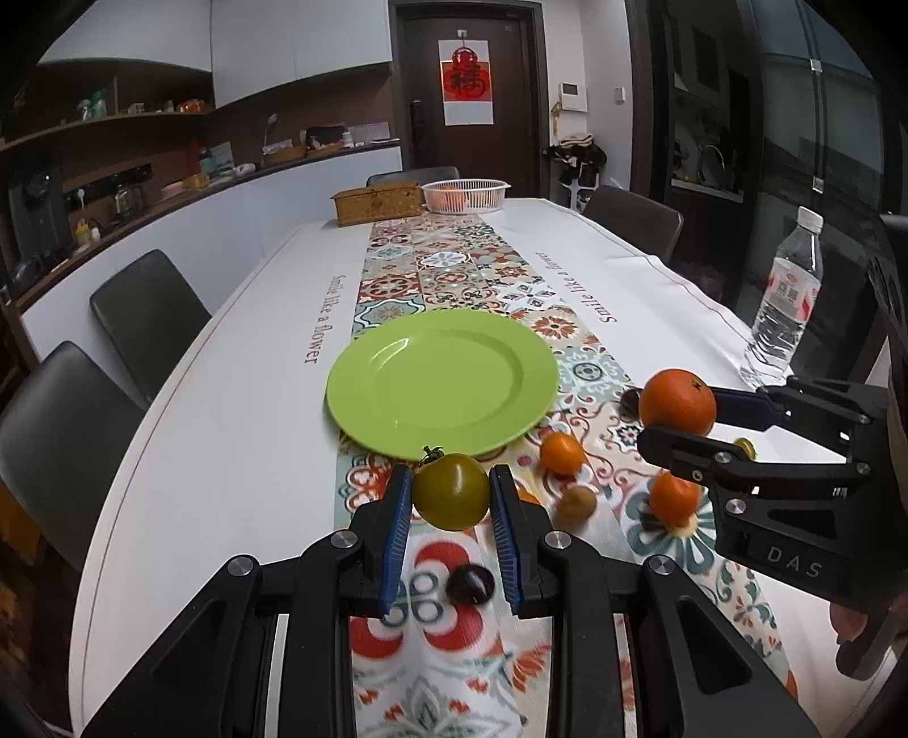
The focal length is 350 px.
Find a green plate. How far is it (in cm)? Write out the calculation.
Position in the image: (441, 383)
Endpoints: (325, 393), (558, 375)
Span in pixels = √((558 - 325)² + (393 - 375)²) = 234 px
Physical span ≈ 21.6 cm
Depth = focal length · physical span / span in pixels = 350 · 21.6 / 234 = 32.3 cm
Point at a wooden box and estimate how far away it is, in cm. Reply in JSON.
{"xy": [378, 201], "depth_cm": 89.5}
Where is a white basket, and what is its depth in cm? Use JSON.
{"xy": [466, 195], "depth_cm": 88.2}
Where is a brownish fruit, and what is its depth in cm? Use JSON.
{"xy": [576, 503], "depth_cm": 20.7}
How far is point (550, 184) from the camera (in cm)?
203.6
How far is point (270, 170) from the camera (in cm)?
148.7
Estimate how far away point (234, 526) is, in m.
0.23
